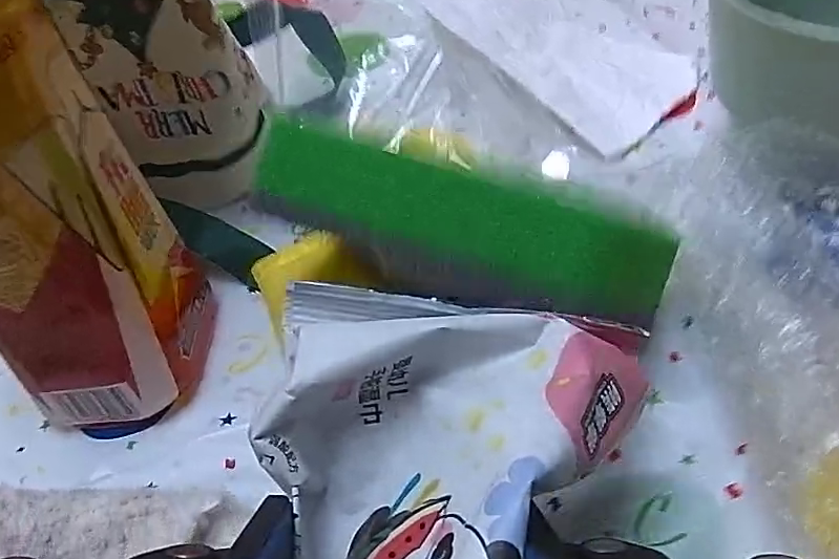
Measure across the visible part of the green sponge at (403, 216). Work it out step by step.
Physical size ~ 11.3 cm
Edges: (257, 181), (665, 281)
Apparent size = sqrt((665 - 257)**2 + (281 - 181)**2) = 420 px
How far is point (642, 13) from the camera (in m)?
0.352
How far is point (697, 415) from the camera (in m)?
0.197
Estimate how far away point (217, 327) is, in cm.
27.0
